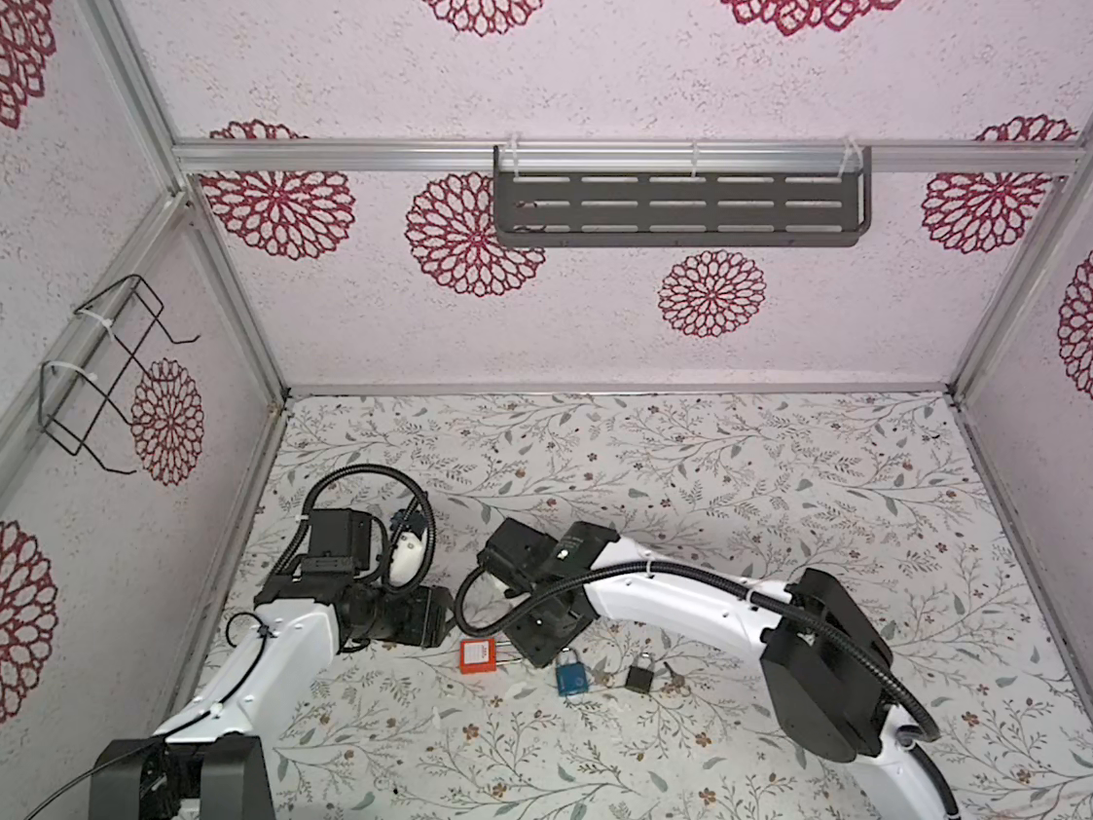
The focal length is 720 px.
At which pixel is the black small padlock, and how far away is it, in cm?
(641, 681), 91.5 cm
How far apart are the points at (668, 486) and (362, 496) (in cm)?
46.5
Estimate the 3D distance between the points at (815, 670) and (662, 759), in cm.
39.6
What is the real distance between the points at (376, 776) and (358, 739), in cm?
5.1
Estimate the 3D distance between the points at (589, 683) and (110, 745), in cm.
56.4
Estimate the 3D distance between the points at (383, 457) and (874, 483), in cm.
76.6
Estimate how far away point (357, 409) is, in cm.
121.3
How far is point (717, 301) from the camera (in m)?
1.16
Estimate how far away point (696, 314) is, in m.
1.18
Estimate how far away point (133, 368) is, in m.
0.82
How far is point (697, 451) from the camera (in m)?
1.16
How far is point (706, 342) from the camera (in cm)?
122.7
